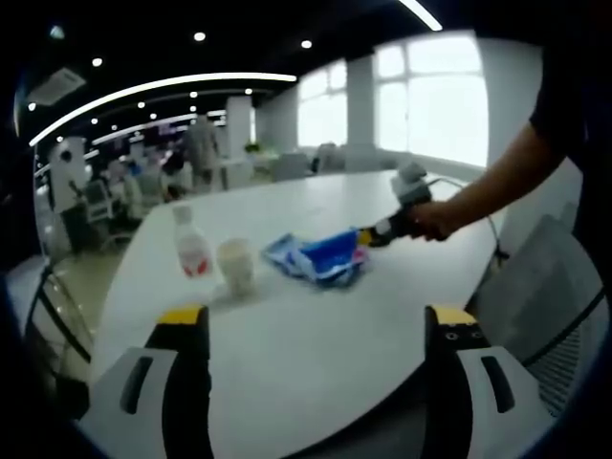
### How far does the camera sit from pixel (320, 160) in centimetres? Return JSON.
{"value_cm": 259}

### the depth at the paper cup at pixel (237, 267) in centimetres? Return JSON.
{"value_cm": 31}

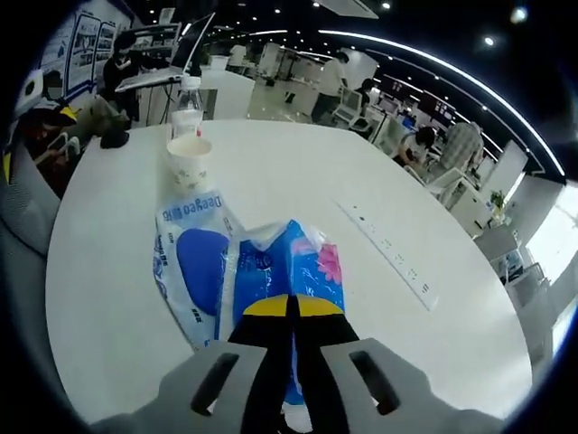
### How far does the camera sit from the large white desk at pixel (397, 194) in centimetres? Return JSON.
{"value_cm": 53}

### the depth at pixel (237, 89) in centimetres? Return JSON.
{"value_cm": 162}

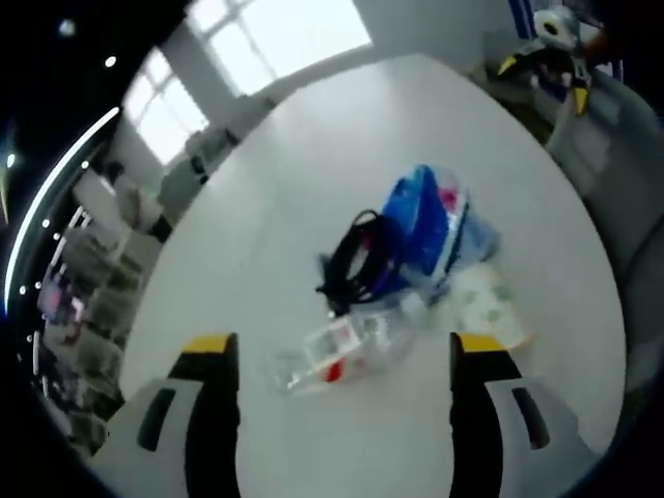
### How far does the camera sit from the pale packet at pixel (488, 307) in centimetres? Return JSON.
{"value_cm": 14}

### the depth at the white table at pixel (310, 156) in centimetres? Return JSON.
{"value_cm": 54}

